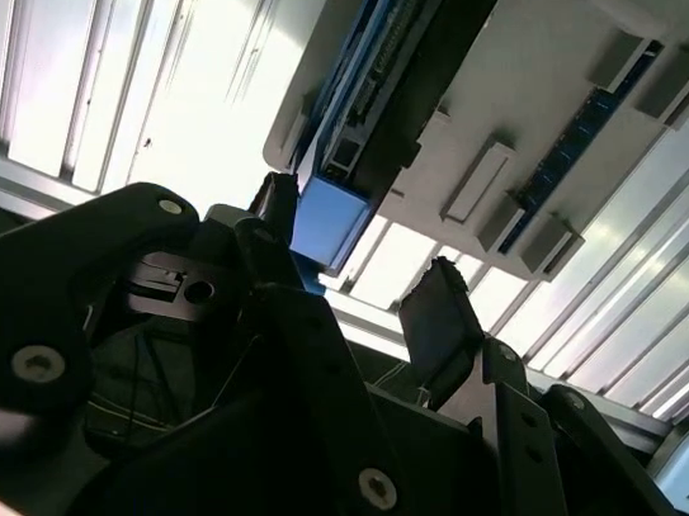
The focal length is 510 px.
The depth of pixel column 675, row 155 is 0.318 m.
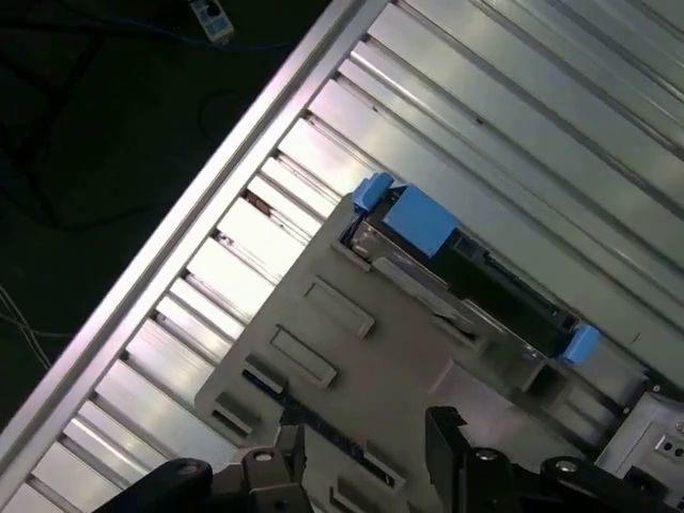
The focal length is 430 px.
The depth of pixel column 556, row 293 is 0.331 m.
